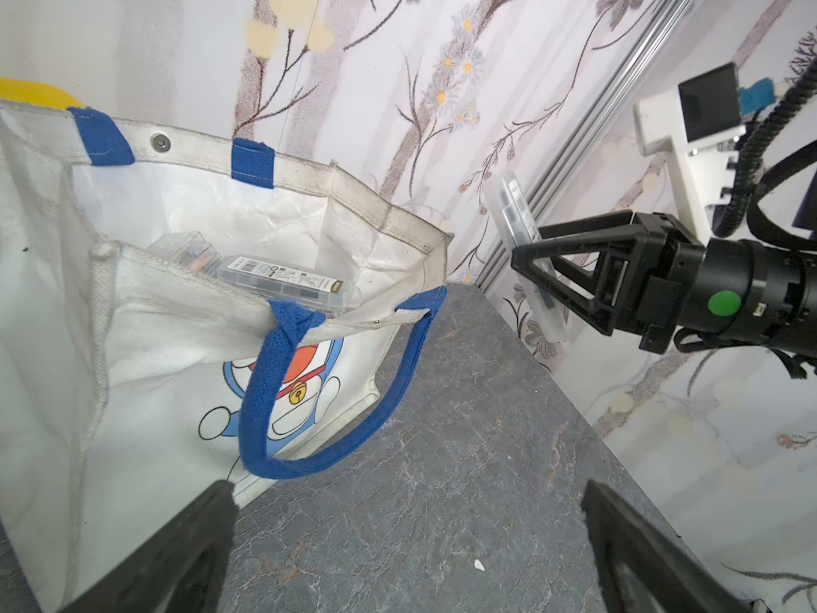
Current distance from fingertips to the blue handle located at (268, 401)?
11.6 cm
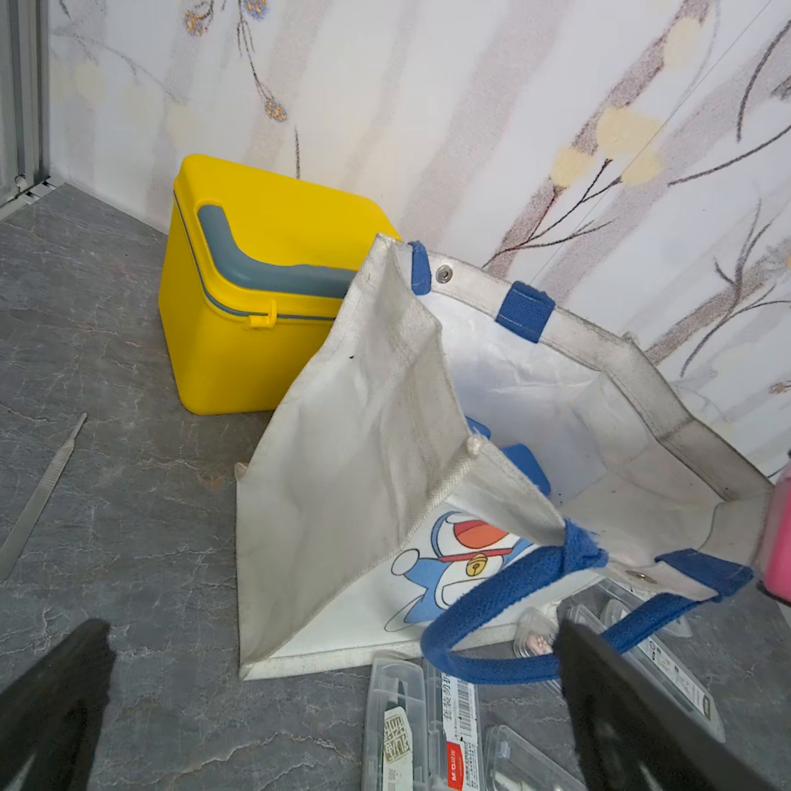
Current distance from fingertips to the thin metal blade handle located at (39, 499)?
28.0 cm
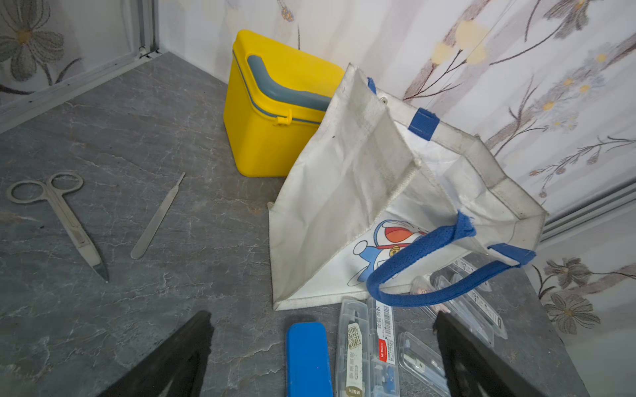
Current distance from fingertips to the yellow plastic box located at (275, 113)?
24.3 cm
